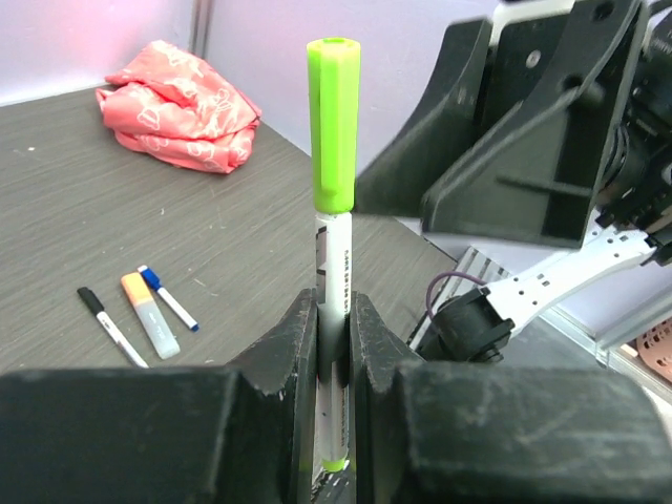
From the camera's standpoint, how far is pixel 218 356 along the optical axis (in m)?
0.487

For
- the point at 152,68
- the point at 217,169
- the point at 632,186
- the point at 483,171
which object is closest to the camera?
the point at 483,171

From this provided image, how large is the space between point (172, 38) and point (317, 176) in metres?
0.921

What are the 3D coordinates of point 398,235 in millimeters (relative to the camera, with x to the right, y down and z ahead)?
(115, -33, 759)

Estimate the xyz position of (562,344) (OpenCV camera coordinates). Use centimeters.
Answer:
(39.7, 16.0, 71.7)

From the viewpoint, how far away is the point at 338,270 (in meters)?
0.113

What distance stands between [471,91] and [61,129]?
675mm

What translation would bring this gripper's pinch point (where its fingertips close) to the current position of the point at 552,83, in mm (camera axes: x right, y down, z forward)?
(85, -82, 5)

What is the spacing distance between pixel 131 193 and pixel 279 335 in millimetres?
588

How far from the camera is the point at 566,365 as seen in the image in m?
0.684

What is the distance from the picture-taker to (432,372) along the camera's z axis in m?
0.037

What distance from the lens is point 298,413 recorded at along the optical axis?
0.080m

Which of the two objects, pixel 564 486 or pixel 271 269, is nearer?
pixel 564 486

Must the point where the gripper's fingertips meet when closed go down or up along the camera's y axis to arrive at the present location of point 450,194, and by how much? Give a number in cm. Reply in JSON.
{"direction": "up", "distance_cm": 3.6}

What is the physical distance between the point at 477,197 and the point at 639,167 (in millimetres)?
167

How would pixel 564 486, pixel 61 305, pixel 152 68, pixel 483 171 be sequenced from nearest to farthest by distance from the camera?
pixel 564 486
pixel 483 171
pixel 61 305
pixel 152 68

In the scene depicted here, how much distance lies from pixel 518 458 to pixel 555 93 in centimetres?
15.7

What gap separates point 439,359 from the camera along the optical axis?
0.529m

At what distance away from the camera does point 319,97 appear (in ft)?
0.303

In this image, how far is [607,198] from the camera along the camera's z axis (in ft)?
0.811

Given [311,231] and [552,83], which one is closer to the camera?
[552,83]

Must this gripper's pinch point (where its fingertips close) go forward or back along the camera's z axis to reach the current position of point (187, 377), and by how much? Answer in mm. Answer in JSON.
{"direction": "back", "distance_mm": 115}

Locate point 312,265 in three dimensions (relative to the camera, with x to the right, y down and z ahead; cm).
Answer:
(-3.7, 1.7, 63.6)

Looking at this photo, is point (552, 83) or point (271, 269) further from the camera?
point (271, 269)

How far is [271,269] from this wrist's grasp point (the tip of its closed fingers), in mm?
462

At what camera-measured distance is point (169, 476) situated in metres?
0.030

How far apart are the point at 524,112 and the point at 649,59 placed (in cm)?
12.0
